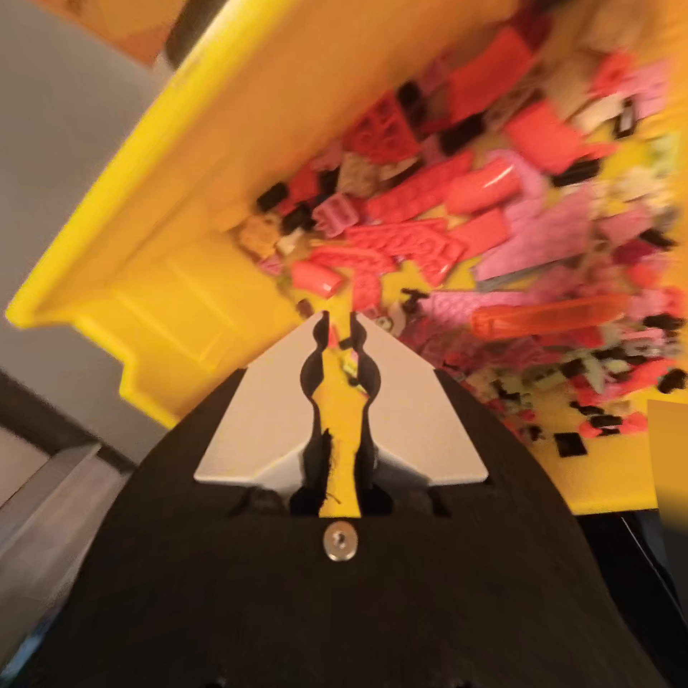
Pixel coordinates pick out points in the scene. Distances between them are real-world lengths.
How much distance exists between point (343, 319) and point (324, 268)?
0.04m

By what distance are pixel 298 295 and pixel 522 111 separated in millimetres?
133

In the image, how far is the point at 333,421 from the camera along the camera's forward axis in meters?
0.20

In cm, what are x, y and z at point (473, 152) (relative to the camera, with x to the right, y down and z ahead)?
(5.5, -8.2, 12.4)

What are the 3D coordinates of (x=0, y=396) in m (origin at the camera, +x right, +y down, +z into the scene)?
(-1.898, 0.290, 1.597)

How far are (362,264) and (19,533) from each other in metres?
2.37

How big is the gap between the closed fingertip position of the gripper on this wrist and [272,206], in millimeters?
65

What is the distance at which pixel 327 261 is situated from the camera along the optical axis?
0.521 feet

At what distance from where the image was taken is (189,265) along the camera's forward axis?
0.13 metres

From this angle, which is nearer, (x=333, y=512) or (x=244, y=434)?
(x=244, y=434)

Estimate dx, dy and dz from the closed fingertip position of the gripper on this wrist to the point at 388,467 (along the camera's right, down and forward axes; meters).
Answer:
(0.011, 0.045, -0.083)

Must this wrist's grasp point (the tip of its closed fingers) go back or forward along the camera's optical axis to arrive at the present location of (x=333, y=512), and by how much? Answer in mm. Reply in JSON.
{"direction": "forward", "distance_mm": 27}

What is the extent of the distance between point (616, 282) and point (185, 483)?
20.2 cm

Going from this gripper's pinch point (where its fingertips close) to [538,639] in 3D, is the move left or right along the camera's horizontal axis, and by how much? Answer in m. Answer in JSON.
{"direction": "right", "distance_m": 0.027}

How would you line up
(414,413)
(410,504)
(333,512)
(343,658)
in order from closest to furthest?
(343,658) → (410,504) → (414,413) → (333,512)

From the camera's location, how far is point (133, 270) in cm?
10.7

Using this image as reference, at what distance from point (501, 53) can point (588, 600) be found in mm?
151

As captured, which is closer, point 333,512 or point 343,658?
point 343,658

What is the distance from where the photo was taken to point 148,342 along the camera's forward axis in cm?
10.6

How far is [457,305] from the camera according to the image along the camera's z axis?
0.542 ft

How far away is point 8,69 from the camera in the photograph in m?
0.13

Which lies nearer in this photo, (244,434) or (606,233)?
(244,434)

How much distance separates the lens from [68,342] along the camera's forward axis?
9.43 inches

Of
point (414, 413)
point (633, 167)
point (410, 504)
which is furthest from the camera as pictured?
point (633, 167)

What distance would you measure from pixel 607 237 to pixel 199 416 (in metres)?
0.18

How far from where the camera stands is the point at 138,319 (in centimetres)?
10.6

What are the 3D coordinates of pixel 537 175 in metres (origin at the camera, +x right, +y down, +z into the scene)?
(0.082, -0.072, 0.123)
